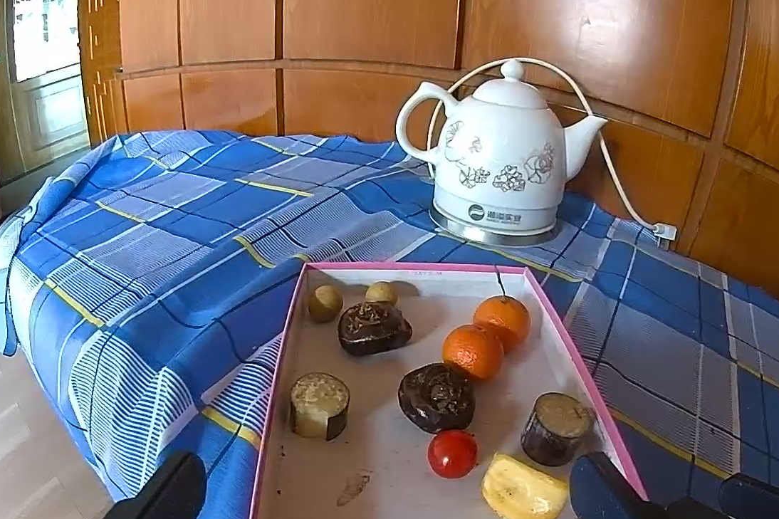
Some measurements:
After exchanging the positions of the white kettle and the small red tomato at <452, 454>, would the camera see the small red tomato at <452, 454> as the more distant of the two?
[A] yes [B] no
[A] yes
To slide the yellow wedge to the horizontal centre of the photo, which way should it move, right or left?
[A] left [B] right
[A] left
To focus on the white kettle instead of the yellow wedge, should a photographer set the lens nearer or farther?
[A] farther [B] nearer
[A] farther
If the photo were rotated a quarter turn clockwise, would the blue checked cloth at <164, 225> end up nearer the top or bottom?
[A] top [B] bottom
[A] top
